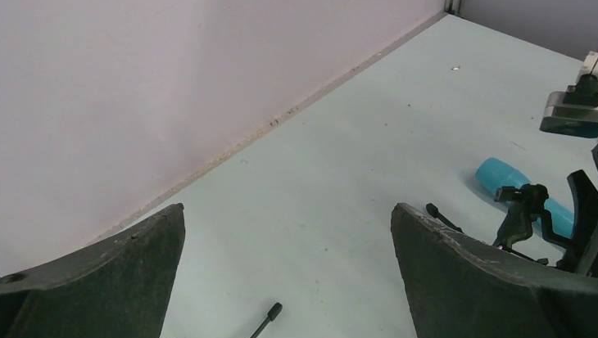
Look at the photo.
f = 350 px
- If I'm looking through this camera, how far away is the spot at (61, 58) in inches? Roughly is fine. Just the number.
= 16
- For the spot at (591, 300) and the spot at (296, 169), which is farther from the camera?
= spot at (296, 169)
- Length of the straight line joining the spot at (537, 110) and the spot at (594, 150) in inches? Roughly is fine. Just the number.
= 16
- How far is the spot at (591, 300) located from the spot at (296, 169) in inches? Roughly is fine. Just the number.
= 21
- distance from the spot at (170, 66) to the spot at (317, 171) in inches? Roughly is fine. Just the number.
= 11
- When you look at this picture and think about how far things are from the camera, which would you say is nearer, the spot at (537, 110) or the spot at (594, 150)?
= spot at (594, 150)
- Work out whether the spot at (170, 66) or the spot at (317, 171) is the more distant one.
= spot at (317, 171)
